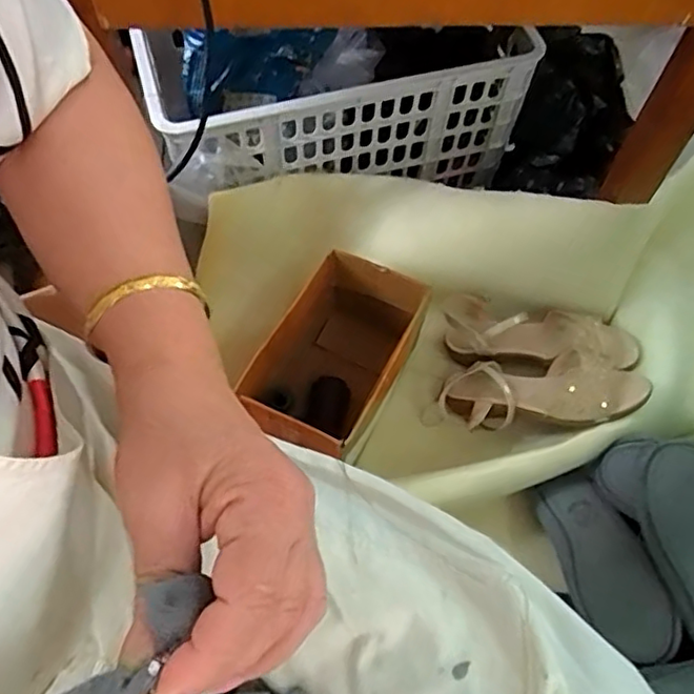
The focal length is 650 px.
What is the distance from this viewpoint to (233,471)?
0.23 metres

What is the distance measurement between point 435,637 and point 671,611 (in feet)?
1.56

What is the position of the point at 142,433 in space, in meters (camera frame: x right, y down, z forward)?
(-0.079, 0.033, 0.249)

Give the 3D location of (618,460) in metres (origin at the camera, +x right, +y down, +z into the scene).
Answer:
(0.312, 0.130, 0.743)

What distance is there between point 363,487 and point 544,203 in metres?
0.54

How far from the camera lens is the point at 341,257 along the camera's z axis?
0.79 meters

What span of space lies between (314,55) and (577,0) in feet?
1.27

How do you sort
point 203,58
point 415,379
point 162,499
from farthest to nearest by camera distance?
1. point 415,379
2. point 203,58
3. point 162,499

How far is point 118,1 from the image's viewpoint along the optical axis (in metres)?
0.50

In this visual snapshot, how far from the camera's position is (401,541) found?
0.37m

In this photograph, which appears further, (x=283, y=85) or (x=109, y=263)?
(x=283, y=85)

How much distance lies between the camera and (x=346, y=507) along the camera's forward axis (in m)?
0.38

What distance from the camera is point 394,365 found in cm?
72.4

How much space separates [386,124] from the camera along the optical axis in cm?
84.8

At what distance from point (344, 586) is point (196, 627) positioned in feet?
0.43

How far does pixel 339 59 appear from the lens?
0.82 m

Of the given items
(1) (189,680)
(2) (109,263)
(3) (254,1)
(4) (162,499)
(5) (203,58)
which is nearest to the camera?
(1) (189,680)

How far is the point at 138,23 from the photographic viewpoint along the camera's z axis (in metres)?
0.53

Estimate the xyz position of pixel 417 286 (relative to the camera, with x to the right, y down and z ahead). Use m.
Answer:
(0.083, -0.071, 0.760)

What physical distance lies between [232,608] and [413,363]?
27.50 inches

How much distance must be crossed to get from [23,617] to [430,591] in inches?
7.89

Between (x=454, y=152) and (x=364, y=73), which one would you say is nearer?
(x=364, y=73)

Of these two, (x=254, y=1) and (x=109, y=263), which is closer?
(x=109, y=263)
